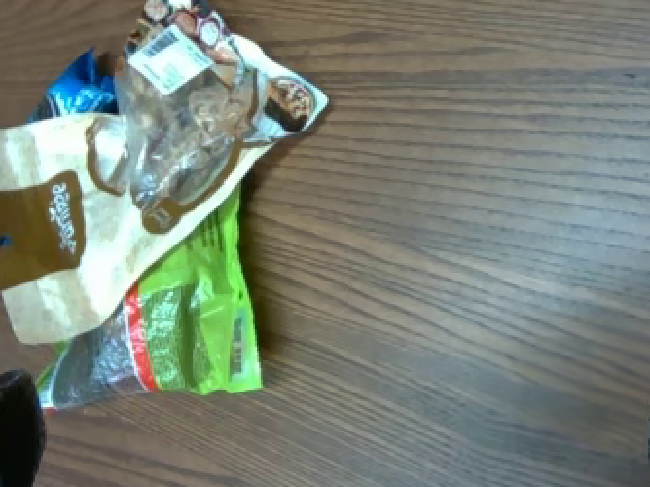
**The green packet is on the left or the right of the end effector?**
left

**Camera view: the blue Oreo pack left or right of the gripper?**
left

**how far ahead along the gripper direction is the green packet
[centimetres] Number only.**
22.5

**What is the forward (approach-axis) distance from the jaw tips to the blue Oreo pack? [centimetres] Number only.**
34.7

